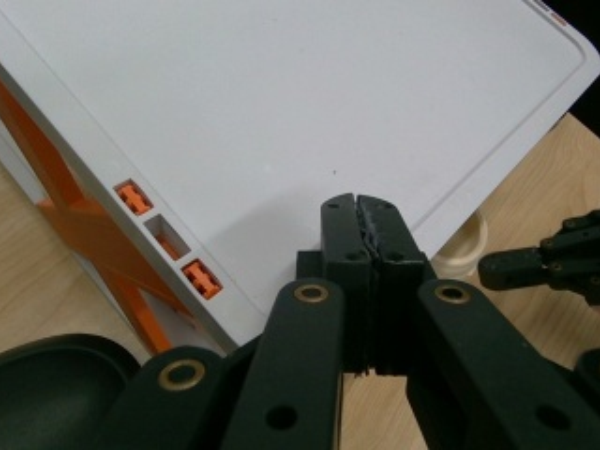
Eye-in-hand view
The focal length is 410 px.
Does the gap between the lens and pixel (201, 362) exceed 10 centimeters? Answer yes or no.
no
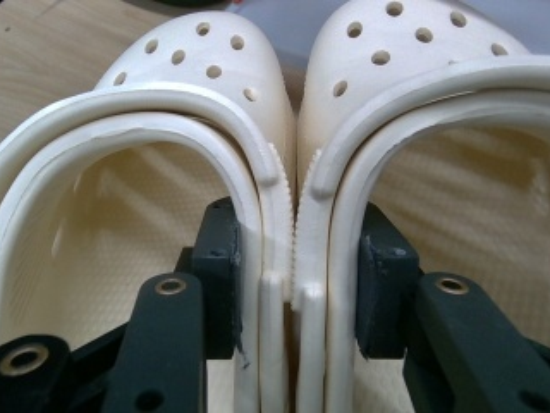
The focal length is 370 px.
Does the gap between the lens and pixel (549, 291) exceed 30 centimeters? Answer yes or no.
no
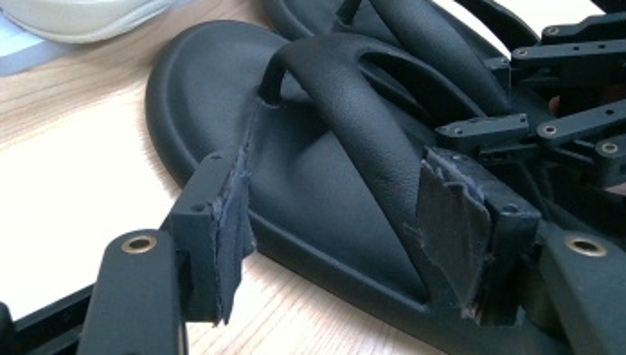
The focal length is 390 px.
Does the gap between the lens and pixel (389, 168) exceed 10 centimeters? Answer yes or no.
yes
